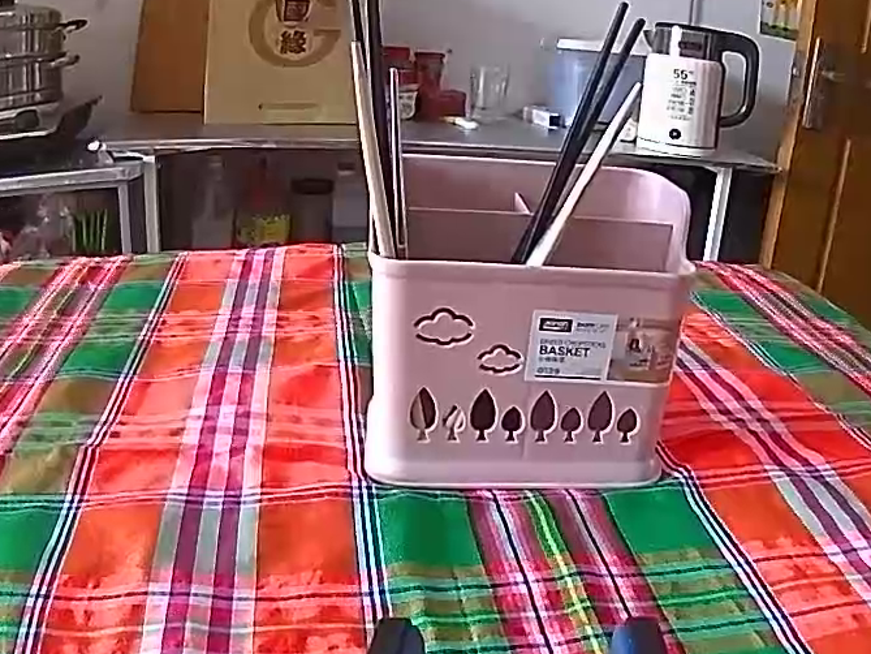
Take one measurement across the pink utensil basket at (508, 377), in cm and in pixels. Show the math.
Real size ≈ 13.9 cm
Edge pixels: (372, 319), (679, 328)
Size in pixels = sqrt((679 - 372)^2 + (328 - 319)^2) = 307 px
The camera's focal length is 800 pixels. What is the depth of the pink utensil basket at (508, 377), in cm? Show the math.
Depth = focal length * real size / size in pixels = 800 * 13.9 / 307 = 36.2 cm
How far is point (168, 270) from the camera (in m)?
0.604
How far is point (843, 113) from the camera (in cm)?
139.6
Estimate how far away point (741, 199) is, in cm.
145.8
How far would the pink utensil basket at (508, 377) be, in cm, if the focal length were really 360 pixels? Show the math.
Depth = focal length * real size / size in pixels = 360 * 13.9 / 307 = 16.3 cm
